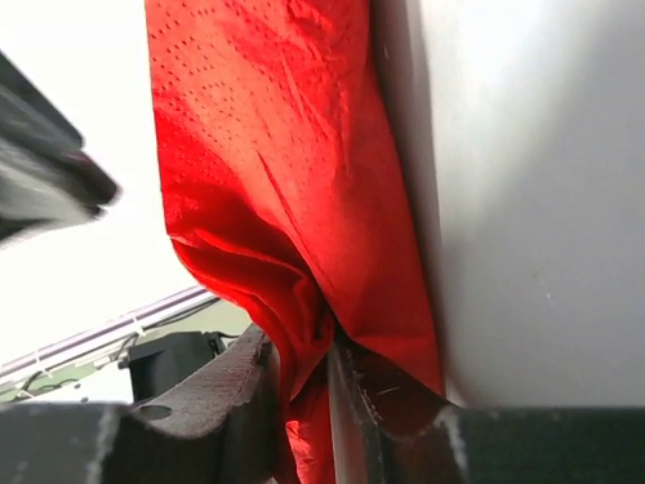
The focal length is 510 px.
The distance from the camera to the spot at (12, 329) is 72.9 centimeters.
The distance between the lens and the spot at (561, 84) is 5.2 centimeters.
The camera sees the spot at (158, 235) at a depth of 71.1 centimeters.
The spot at (314, 471) has a depth from the camera of 12.8 centimeters.
